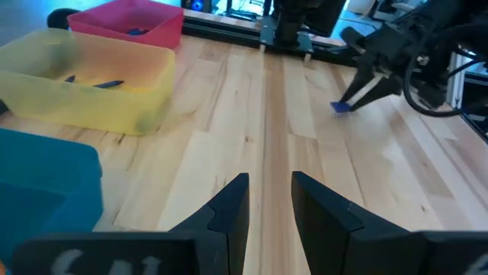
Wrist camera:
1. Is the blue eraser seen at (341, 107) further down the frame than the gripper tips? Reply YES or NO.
NO.
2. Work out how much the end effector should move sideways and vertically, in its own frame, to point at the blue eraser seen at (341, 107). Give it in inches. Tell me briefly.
You'd move 5.8 in right and 1.3 in down.
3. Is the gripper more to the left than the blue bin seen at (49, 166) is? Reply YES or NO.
NO.
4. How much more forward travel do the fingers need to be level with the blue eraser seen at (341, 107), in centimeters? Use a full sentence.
The along-axis distance from the fingertips to the blue eraser seen at (341, 107) works out to 31.0 cm.
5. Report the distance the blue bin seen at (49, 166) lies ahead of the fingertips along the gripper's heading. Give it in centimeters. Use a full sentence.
The approach depth from the fingertips to the blue bin seen at (49, 166) is about 9.8 cm.
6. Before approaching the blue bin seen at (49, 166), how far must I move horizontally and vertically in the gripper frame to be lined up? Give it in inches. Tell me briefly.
Go 7.3 in left and 1.6 in down.
